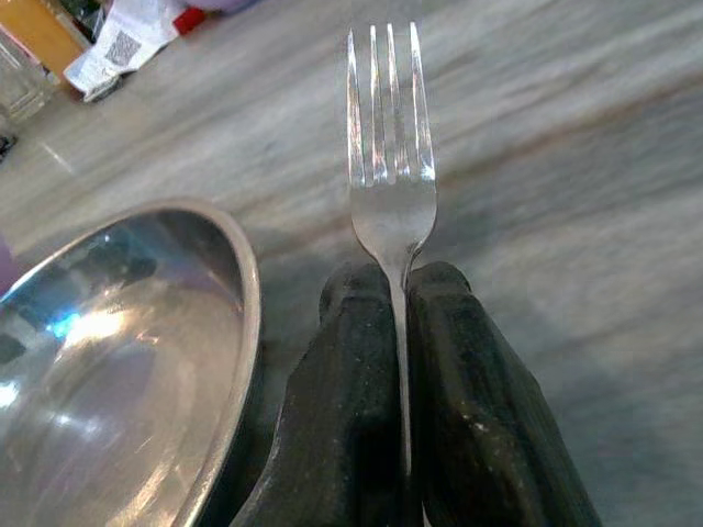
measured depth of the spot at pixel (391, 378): 6.2 centimetres
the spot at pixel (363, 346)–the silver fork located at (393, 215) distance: 6.6 centimetres
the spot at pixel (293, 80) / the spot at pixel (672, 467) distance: 23.7 centimetres
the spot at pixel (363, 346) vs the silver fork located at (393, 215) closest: the spot at pixel (363, 346)
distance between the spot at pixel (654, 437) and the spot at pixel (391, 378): 5.1 centimetres
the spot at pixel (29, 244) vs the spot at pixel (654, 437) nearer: the spot at pixel (654, 437)
